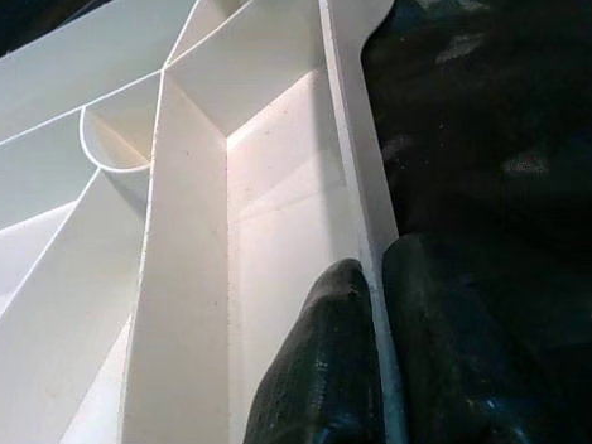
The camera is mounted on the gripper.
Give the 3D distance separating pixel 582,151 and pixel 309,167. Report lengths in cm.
7.4 centimetres
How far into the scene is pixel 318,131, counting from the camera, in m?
0.154 metres
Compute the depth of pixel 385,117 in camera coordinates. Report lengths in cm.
11.6 centimetres
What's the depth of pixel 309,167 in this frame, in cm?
14.9 centimetres
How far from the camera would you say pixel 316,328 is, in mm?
68 millimetres
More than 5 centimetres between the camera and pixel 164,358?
yes
